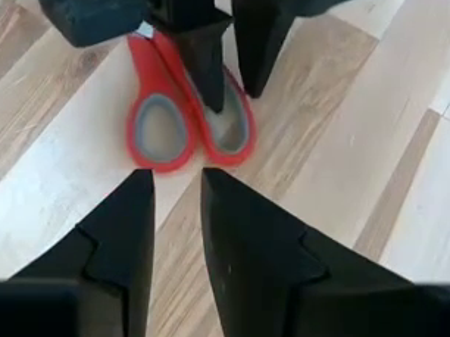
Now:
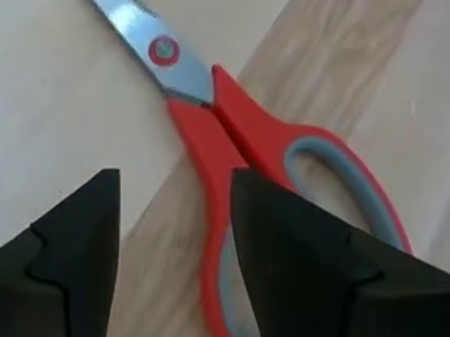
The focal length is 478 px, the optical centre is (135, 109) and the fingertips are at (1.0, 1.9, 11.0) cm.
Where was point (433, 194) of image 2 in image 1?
[364, 199]
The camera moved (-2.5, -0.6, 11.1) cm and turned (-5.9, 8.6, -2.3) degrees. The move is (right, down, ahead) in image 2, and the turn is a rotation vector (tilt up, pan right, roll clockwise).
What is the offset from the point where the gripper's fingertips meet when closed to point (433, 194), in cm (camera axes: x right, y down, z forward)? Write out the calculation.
Match in image 1: (364, 199)
Lens distortion: small
Without the rotation = (364, 199) rotated by (5.9, -8.6, 2.3) degrees = (276, 152)
Disparity in x = 276 - 433 = -157 px
Pixels from centre = 276 - 135 = 141 px
Depth = (focal length * move right - pixels from centre * move ahead) / disparity = (478 * (-2.5) - 141 * 11.1) / (-157) = (-1195 - 1565.1) / (-157) = -2760.1 / (-157) = 17.6 cm
Right of the camera = (x - centre x) * depth / focal length = (433 - 135) * 17.6 / 478 = 11.0 cm
Down from the camera = (y - centre y) * depth / focal length = (194 - 109) * 17.6 / 478 = 3.1 cm
From the fingertips = (right, down, depth) - fingertips = (11.0, 3.1, 17.6) - (1.0, 1.9, 11.0) = (10.0, 1.2, 6.6) cm
Between the fingers? no
